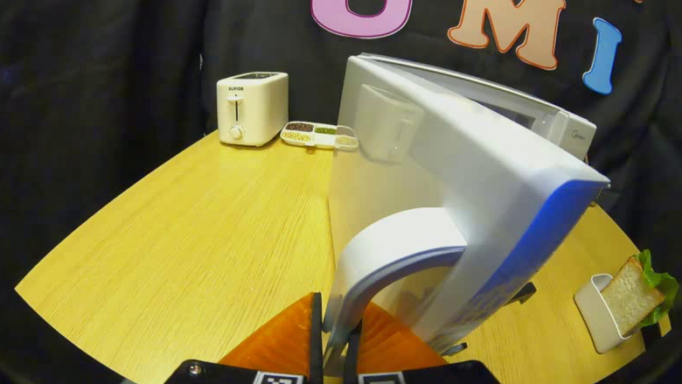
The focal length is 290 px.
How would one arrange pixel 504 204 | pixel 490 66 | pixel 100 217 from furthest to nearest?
pixel 490 66, pixel 100 217, pixel 504 204

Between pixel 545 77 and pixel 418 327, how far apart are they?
82.2cm

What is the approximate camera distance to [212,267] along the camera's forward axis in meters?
0.268

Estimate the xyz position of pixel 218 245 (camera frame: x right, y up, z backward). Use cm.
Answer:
(-14.2, -7.2, -29.9)

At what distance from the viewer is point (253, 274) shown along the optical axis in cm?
27.1

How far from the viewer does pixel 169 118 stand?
627mm

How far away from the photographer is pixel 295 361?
0.080 m

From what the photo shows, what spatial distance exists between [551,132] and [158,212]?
58.7 centimetres

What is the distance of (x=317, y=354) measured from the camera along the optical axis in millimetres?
85

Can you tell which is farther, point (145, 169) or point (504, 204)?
point (145, 169)

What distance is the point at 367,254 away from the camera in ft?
0.297

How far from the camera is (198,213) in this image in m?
0.341

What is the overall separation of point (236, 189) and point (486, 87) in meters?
0.401

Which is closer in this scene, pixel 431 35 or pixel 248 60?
pixel 431 35

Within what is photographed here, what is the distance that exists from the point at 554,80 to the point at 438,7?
15.77 inches

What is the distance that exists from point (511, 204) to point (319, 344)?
0.086 meters

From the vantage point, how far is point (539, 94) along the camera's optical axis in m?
0.594

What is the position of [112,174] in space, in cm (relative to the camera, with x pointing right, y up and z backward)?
(-53.2, 3.9, -49.2)

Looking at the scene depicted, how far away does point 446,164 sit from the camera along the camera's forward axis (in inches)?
3.74

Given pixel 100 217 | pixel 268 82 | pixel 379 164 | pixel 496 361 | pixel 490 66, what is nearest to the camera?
pixel 379 164

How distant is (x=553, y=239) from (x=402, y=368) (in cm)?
6.8

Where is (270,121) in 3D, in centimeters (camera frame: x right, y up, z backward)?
(-14.5, 16.6, -54.9)

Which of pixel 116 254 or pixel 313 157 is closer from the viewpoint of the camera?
pixel 116 254
